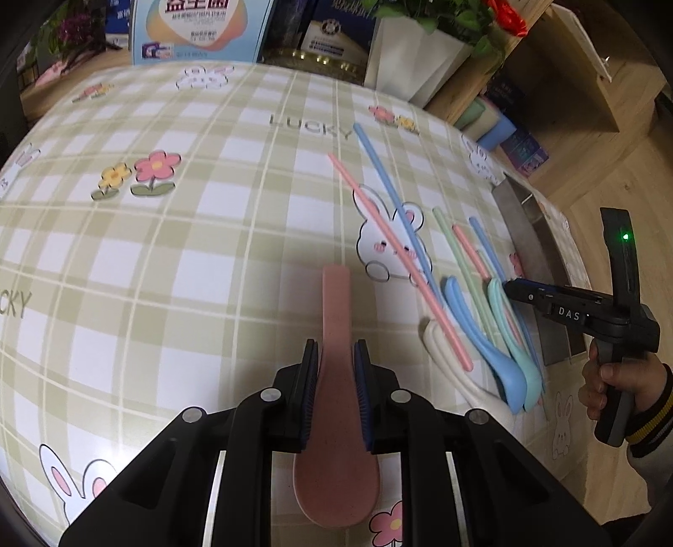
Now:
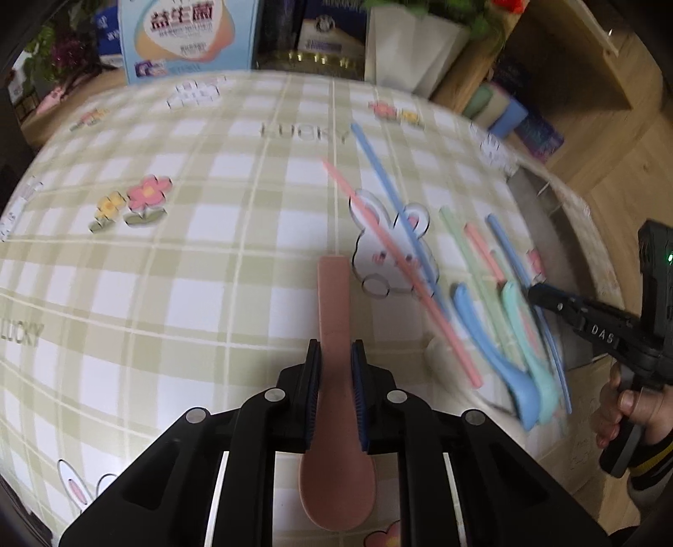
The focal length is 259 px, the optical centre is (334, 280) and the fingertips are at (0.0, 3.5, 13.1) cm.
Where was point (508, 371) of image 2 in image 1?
[495, 358]
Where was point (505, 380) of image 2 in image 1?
[492, 366]
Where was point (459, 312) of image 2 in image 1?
[450, 302]
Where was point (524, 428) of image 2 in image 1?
[511, 412]
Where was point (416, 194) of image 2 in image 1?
[412, 194]
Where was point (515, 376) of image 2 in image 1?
[501, 364]
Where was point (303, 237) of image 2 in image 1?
[311, 221]
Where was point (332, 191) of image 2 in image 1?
[337, 182]
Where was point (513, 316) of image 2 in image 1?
[498, 310]
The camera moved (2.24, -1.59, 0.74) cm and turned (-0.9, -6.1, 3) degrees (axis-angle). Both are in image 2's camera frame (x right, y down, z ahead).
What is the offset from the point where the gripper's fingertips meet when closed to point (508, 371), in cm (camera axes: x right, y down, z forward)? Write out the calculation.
In image 1: (495, 358)
Lens distortion: too large to triangulate
Depth ≈ 15.9 cm
Right of the camera ≈ 13.5 cm
Down from the camera ≈ 7.1 cm
From the fingertips = (right, down, depth) − fingertips = (13.5, 7.1, 15.9) − (0.0, 3.5, 13.1) = (13.5, 3.6, 2.8) cm
Between the fingers? no
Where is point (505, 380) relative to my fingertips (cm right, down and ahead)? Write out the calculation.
In image 1: (492, 366)
Lens distortion: too large to triangulate
Depth ≈ 16.0 cm
Right of the camera ≈ 13.4 cm
Down from the camera ≈ 7.9 cm
From the fingertips = (right, down, depth) − fingertips = (13.4, 7.9, 16.0) − (0.0, 3.5, 13.1) = (13.4, 4.4, 2.9) cm
Between the fingers? no
